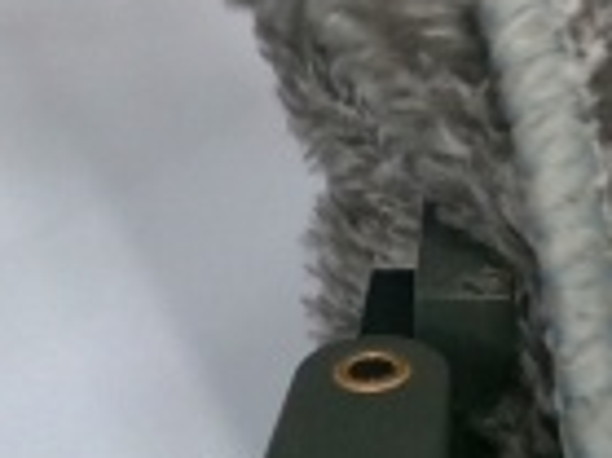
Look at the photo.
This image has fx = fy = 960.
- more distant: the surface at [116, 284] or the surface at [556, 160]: The surface at [116, 284]
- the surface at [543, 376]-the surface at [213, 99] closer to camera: The surface at [543, 376]
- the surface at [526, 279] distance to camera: 82 millimetres
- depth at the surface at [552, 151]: 75 millimetres
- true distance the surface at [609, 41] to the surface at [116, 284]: 159 millimetres
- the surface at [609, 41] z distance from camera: 77 millimetres
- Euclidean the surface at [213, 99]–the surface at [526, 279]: 159 millimetres
